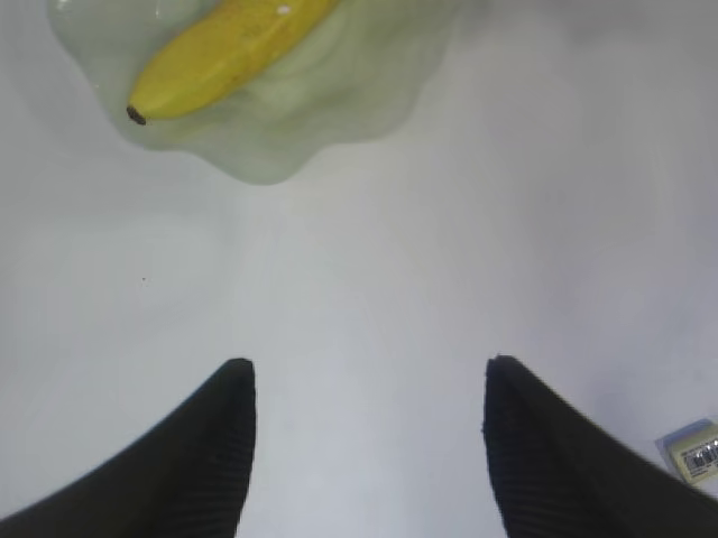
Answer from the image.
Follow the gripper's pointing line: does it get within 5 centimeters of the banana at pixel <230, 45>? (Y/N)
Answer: N
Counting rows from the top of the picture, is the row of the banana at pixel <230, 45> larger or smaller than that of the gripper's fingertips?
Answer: smaller
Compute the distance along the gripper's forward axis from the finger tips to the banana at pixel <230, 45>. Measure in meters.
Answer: 0.206 meters
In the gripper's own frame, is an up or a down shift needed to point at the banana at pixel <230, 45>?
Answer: up
